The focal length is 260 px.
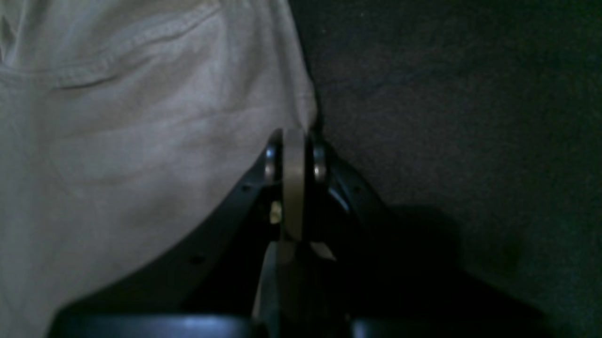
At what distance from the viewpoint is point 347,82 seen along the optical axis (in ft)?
0.395

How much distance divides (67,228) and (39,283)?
4.1cm

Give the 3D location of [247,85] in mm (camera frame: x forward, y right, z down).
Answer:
(123, -26, -40)

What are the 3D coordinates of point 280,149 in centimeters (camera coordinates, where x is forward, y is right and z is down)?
(9.8, -0.8, -0.7)

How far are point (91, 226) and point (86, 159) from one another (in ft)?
0.128

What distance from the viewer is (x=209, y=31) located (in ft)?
0.415

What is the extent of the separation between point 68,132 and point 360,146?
17.1cm

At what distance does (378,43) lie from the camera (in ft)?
0.388

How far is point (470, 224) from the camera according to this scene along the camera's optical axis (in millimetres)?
107

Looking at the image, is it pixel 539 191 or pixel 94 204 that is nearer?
pixel 539 191

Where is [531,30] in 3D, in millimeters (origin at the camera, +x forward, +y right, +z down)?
(105, 95, -58)

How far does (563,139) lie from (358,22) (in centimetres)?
9.8

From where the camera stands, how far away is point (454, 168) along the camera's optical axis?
10.9 centimetres

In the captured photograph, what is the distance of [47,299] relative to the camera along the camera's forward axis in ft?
0.506

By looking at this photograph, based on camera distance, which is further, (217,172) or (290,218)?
(217,172)

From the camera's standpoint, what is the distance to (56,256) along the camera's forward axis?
154 millimetres

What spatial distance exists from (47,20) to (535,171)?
0.283 metres

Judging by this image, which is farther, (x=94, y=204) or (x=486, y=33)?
(x=94, y=204)

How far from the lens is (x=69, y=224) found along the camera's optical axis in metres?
0.152

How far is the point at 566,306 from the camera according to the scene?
0.098 meters

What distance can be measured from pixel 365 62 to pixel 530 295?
11.9cm
